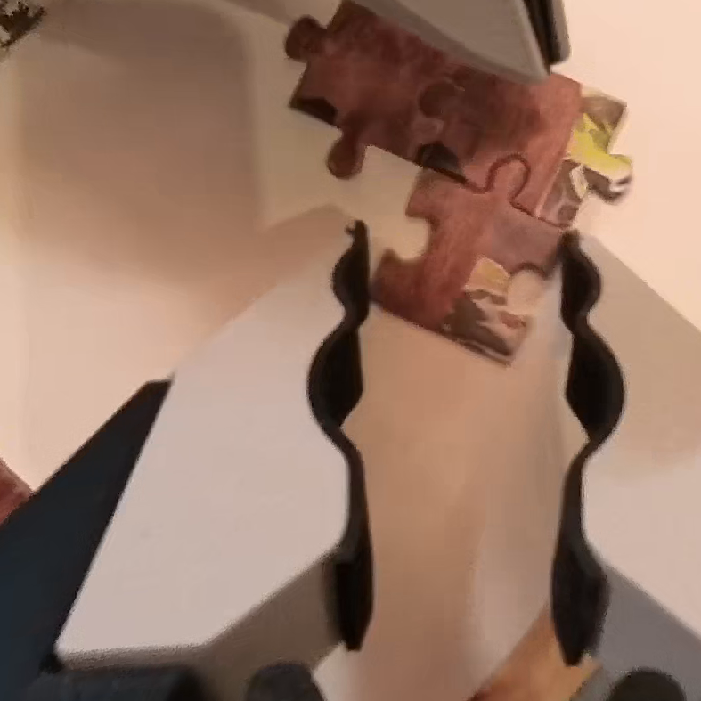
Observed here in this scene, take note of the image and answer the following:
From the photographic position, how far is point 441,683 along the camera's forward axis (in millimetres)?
148

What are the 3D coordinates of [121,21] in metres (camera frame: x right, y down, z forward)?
(-0.050, -0.075, 0.168)

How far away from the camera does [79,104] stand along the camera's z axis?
6.61 inches

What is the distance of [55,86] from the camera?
16.9cm

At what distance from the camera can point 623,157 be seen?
0.484 feet

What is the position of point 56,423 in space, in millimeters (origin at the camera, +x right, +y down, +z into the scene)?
(-59, 14, 164)

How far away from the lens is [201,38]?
16.4 centimetres

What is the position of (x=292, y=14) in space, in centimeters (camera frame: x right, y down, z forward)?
(-1.2, -7.7, 16.1)

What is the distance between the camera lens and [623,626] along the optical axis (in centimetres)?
6.9

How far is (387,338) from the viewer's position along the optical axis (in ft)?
0.505

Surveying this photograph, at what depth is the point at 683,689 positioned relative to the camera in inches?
2.49

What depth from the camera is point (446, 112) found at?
155 millimetres
